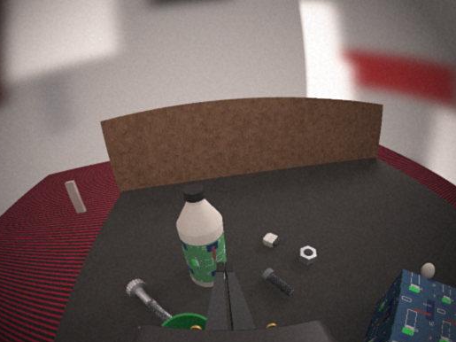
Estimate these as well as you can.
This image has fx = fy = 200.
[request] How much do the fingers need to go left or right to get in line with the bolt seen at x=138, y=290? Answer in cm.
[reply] left: 14.0 cm
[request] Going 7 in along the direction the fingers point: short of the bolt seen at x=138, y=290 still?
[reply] no
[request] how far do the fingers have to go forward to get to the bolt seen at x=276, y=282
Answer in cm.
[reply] 11.5 cm
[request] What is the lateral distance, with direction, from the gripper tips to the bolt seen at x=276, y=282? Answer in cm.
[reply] right: 9.5 cm
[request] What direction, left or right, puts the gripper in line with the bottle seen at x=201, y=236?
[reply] left
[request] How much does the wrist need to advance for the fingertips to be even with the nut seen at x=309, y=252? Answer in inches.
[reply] 6.8 in
